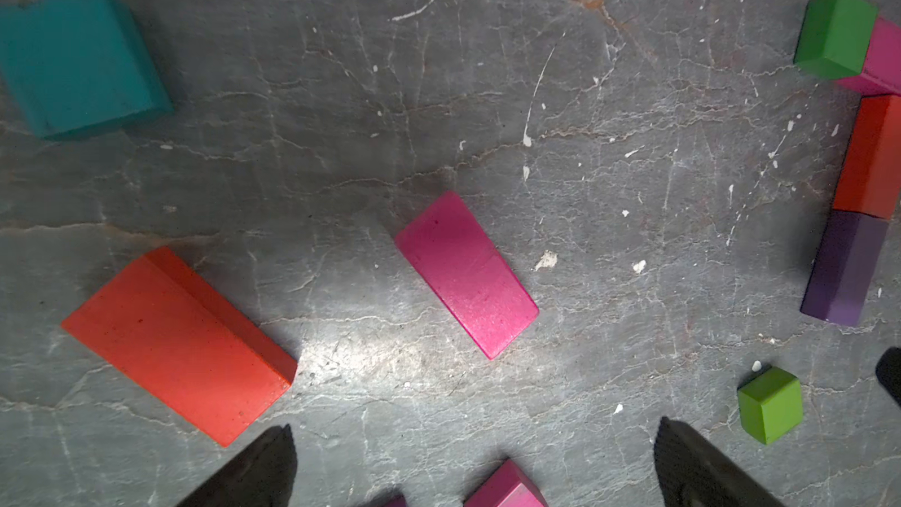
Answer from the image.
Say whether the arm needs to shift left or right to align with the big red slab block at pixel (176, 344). left
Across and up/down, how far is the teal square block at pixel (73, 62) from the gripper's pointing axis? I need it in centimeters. 10.8 cm left, then 8.1 cm up
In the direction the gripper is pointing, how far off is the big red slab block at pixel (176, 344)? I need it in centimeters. 3.1 cm
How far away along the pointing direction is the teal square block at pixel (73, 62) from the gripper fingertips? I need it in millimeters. 48 mm
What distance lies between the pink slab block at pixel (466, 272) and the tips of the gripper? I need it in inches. 2.5 in
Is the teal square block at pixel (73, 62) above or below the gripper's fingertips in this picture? above
